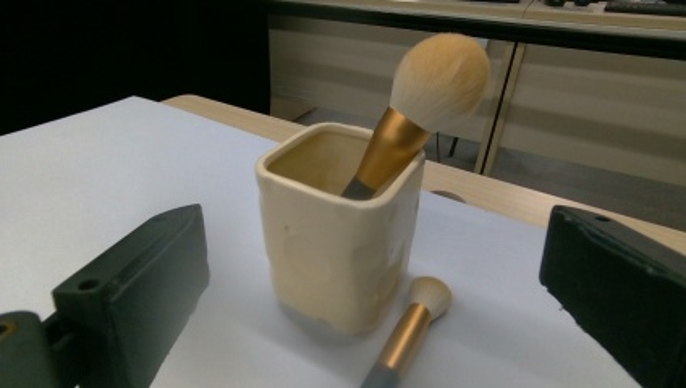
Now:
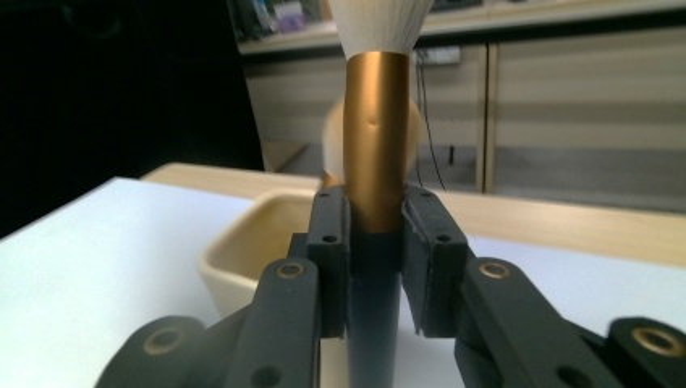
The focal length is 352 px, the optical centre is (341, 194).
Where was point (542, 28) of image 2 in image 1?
[575, 36]
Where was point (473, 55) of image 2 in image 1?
[498, 52]
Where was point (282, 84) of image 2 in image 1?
[302, 42]
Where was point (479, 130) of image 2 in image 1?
[487, 126]
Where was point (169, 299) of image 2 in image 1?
hidden
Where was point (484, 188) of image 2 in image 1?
hidden
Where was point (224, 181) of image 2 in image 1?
[243, 120]
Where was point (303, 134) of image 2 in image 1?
[314, 97]
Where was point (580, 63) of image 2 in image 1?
[599, 81]
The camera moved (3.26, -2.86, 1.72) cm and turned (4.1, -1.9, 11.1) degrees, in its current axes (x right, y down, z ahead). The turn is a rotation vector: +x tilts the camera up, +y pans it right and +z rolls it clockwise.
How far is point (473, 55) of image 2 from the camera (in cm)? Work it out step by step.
Same point in image 1: (498, 52)
Lens distortion: small
Corrected for the turn = (498, 52) rotated by (-4.1, 1.9, -11.1) degrees = (480, 51)
Disparity in x = 480 − 473 = 7 px, too small to triangulate
Depth ≈ 123.6 cm
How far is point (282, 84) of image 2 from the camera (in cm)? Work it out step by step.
Same point in image 1: (302, 42)
Lens distortion: small
Corrected for the turn = (302, 42) rotated by (-4.1, 1.9, -11.1) degrees = (289, 80)
Disparity in x = 289 − 282 = 7 px, too small to triangulate
Depth ≈ 161.0 cm
